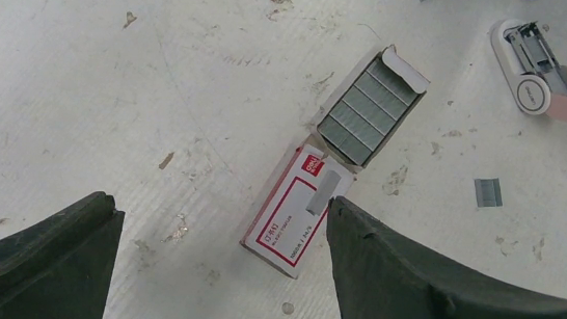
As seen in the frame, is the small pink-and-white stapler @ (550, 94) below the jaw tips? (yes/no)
No.
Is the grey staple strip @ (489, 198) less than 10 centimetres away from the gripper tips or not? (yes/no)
No
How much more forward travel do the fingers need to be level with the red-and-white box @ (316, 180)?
About 6.5 centimetres, forward only.
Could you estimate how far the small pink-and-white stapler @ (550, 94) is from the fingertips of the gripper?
The gap is 24.0 centimetres.
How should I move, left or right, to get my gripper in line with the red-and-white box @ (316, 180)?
Right, judging by the image.
